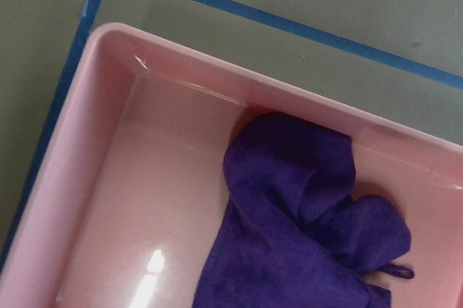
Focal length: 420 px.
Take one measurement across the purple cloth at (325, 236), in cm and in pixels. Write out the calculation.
Actual span ≈ 13.6 cm
Edge pixels: (225, 215), (402, 253)
Span in the image = √((402 - 225)² + (253 - 215)²) = 181 px
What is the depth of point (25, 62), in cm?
31.9
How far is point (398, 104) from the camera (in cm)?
35.1
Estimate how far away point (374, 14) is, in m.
0.35
